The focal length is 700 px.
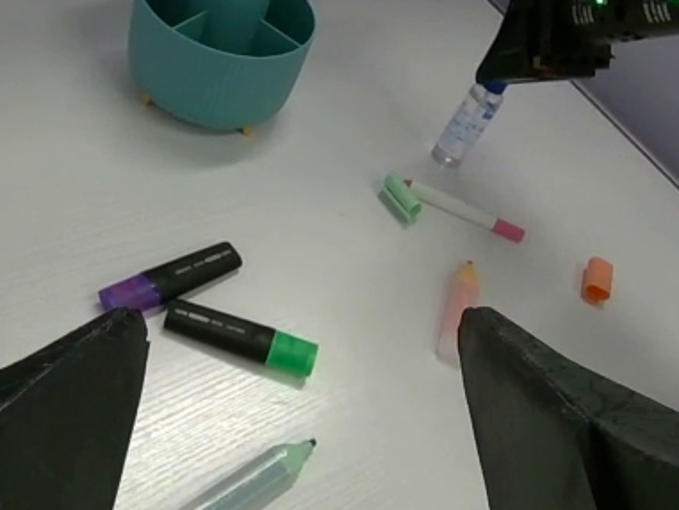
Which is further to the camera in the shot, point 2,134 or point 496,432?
point 2,134

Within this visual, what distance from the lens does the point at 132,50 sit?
21.91 inches

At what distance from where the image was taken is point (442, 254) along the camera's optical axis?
600 mm

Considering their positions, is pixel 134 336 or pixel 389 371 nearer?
pixel 134 336

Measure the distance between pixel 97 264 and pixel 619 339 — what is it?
437 mm

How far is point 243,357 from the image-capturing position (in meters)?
0.47

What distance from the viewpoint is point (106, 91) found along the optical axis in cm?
57.7

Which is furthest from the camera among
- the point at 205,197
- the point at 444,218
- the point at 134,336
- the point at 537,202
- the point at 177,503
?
the point at 537,202

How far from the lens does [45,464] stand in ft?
0.32

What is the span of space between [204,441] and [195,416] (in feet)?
0.06

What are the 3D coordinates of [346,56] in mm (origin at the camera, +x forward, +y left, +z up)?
(731, -7, 209)

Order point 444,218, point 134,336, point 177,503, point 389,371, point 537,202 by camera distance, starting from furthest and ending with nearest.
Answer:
point 537,202 > point 444,218 > point 389,371 > point 177,503 > point 134,336

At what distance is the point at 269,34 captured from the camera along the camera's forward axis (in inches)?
21.87

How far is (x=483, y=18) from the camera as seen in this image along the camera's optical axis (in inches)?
34.89

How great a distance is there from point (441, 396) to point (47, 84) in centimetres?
39.6

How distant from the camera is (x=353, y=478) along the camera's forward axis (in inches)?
17.55

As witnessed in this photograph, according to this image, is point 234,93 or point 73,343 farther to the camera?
point 234,93

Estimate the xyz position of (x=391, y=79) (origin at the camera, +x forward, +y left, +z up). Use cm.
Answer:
(73.3, -5.4, 18.5)

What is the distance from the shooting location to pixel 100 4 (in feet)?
2.11

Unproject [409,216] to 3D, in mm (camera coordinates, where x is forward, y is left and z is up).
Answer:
(601, -60, 33)

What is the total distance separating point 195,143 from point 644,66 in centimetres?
57.8

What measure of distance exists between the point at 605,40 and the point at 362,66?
0.914ft

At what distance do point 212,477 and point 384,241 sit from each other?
24.8 cm
